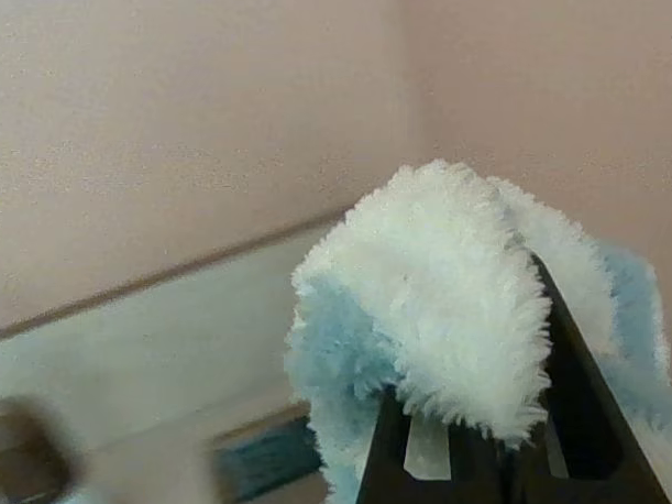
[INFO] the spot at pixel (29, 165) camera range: 60 centimetres
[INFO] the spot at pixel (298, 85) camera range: 62 centimetres
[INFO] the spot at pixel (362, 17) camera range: 61 centimetres
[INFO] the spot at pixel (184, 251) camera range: 68 centimetres
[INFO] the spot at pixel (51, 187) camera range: 62 centimetres
